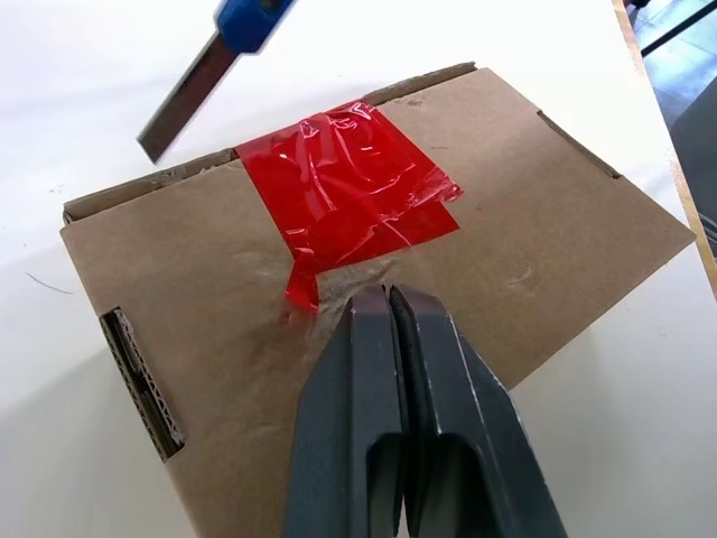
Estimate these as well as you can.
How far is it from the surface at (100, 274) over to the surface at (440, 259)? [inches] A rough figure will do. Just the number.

3

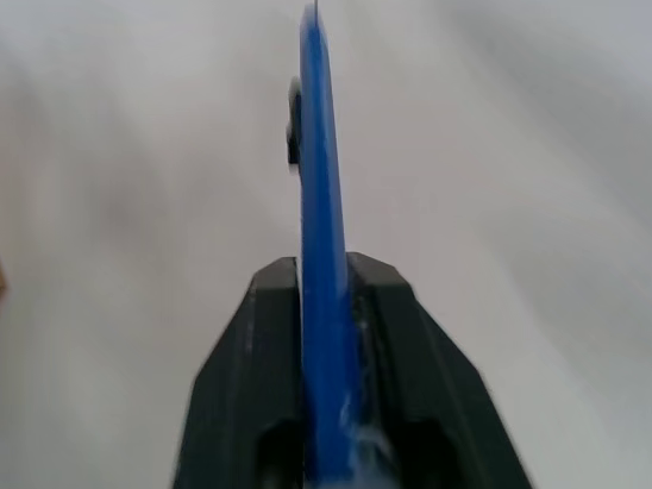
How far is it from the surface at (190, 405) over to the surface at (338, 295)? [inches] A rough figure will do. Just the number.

1

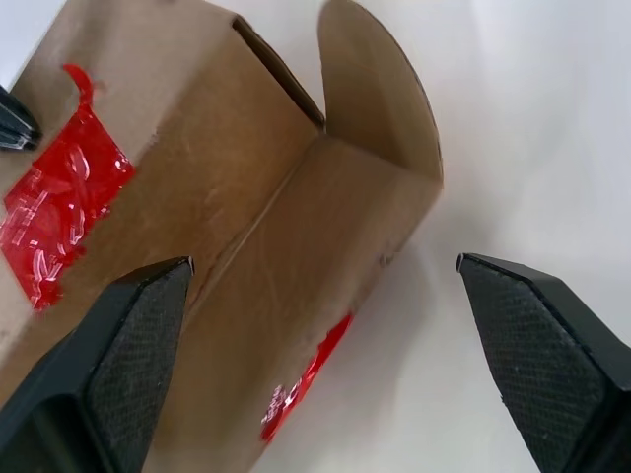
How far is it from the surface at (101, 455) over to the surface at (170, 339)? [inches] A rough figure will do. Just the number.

1

